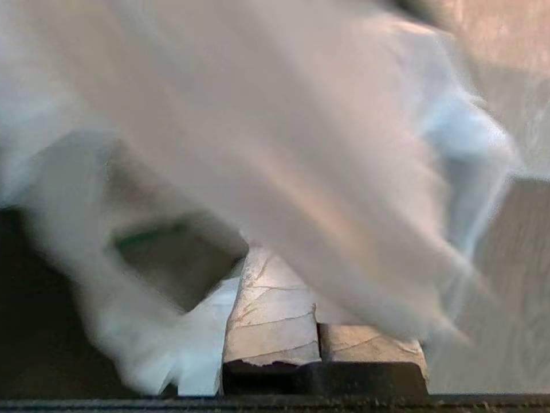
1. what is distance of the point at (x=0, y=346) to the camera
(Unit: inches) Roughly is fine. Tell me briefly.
The point at (x=0, y=346) sits 15 in from the camera.
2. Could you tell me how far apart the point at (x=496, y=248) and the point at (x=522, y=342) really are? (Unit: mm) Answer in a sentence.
A straight line from the point at (x=496, y=248) to the point at (x=522, y=342) would be 166 mm long.
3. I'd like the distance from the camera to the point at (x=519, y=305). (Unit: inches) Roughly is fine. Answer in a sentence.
The distance between the lens and the point at (x=519, y=305) is 21 in.
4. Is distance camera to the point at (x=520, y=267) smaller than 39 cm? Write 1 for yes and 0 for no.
0
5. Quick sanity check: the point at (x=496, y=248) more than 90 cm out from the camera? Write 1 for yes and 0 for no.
0
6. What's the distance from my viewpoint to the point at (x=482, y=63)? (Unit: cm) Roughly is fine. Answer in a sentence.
The distance between the lens and the point at (x=482, y=63) is 43 cm.
